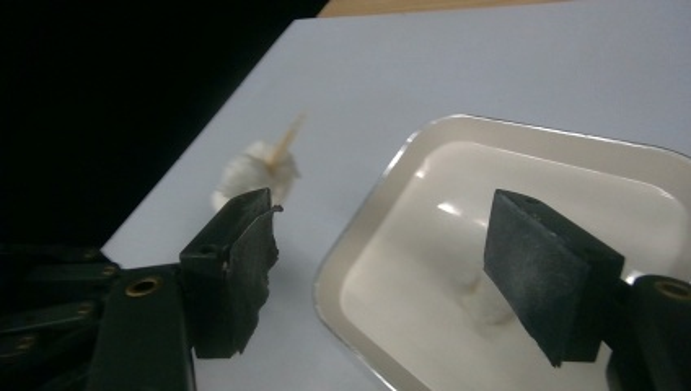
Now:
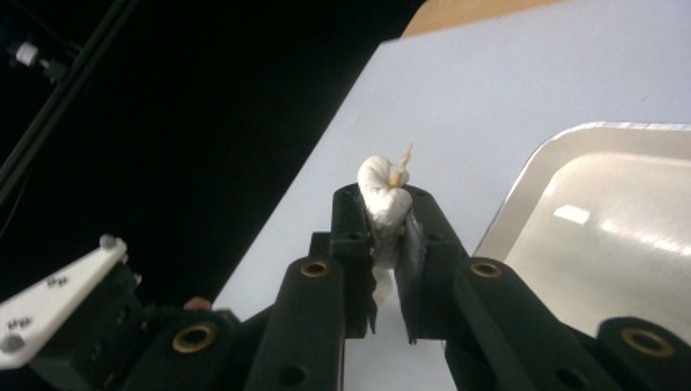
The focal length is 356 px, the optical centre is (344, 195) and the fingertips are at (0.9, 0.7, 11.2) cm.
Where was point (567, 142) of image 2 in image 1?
[442, 129]
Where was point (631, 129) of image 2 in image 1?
[491, 122]
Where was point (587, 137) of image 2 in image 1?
[457, 126]
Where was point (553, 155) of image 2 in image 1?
[429, 140]
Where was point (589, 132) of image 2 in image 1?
[458, 122]
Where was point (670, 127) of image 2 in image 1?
[516, 124]
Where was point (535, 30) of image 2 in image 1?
[433, 29]
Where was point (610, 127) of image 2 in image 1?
[475, 119]
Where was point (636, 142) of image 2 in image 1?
[495, 134]
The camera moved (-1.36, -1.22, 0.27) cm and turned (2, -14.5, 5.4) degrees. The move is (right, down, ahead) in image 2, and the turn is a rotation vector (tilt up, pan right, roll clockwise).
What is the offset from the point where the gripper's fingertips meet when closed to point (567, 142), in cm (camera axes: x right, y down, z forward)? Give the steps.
In image 1: (442, 129)
Lens distortion: small, but the shift is too small to rely on once the turn is undone
Depth by eye ~ 20.0 cm
Right of the camera ~ 12.7 cm
Down from the camera ~ -3.0 cm
From the fingertips = (right, down, depth) - fingertips = (12.7, -3.0, 20.0) - (0.9, 0.7, 11.2) = (11.8, -3.7, 8.8) cm
Between the fingers? no
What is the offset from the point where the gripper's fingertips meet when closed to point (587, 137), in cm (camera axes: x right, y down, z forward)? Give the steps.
In image 1: (457, 126)
Lens distortion: small, but the shift is too small to rely on once the turn is undone
Depth by eye ~ 19.3 cm
Right of the camera = (x - centre x) * depth / focal length = (587 - 344) * 19.3 / 356 = 13.2 cm
Down from the camera = (y - centre y) * depth / focal length = (137 - 195) * 19.3 / 356 = -3.1 cm
From the fingertips = (right, down, depth) - fingertips = (13.2, -3.1, 19.3) - (0.9, 0.7, 11.2) = (12.3, -3.8, 8.1) cm
Between the fingers? no
